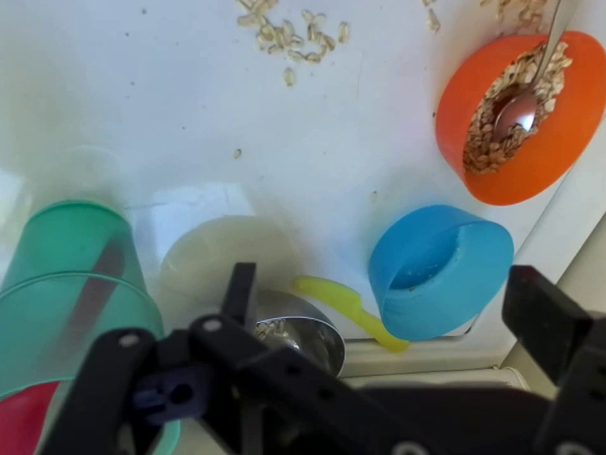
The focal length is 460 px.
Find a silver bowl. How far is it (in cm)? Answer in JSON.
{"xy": [320, 342], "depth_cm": 34.9}
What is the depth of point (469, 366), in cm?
52.2
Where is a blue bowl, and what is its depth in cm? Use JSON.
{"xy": [441, 260], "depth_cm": 41.2}
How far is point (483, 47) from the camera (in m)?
0.30
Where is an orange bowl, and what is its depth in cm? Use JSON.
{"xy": [548, 153], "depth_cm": 34.5}
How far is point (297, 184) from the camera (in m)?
0.32
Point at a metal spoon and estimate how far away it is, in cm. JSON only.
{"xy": [517, 112], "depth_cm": 33.7}
